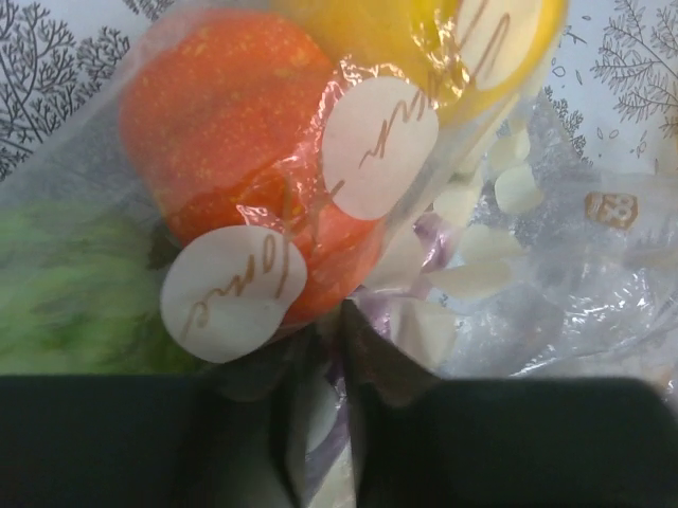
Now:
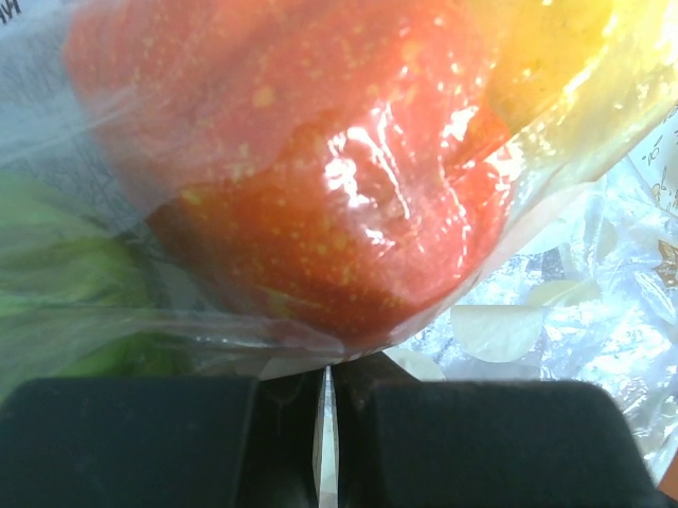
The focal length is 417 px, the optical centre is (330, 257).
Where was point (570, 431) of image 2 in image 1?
on the gripper
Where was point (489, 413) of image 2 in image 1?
on the gripper
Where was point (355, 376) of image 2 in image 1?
on the gripper
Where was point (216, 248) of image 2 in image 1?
moved
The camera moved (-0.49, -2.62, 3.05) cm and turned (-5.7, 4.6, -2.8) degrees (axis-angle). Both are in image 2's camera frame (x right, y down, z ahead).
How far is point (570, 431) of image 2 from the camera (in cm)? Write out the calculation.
Match in image 1: it moves with the camera, so can't triangulate
Estimated depth ≈ 3.1 cm
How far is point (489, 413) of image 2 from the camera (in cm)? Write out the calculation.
Match in image 1: it moves with the camera, so can't triangulate
Estimated depth ≈ 3.2 cm
